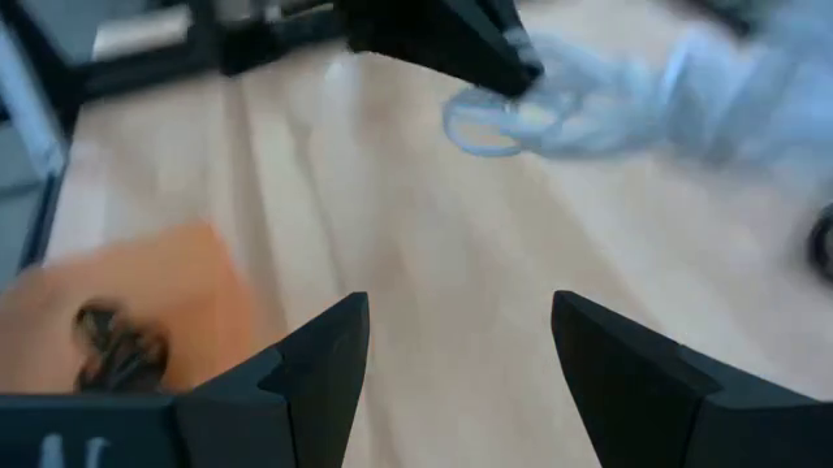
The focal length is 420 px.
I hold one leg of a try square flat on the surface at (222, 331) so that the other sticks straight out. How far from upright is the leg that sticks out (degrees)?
4 deg

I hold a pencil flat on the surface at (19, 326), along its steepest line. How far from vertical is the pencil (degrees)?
8 deg

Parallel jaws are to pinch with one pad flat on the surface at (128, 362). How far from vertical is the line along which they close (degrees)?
6 deg

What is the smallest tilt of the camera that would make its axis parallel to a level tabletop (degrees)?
53 deg

